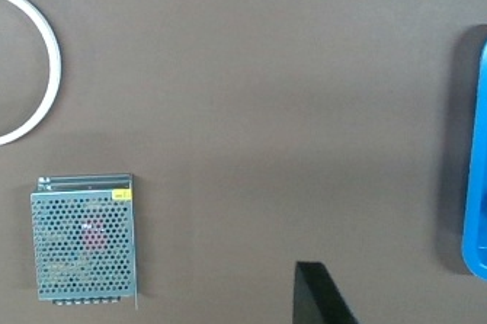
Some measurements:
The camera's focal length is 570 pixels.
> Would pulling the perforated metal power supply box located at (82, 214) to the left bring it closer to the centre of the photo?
no
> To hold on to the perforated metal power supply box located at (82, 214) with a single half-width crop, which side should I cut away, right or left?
right
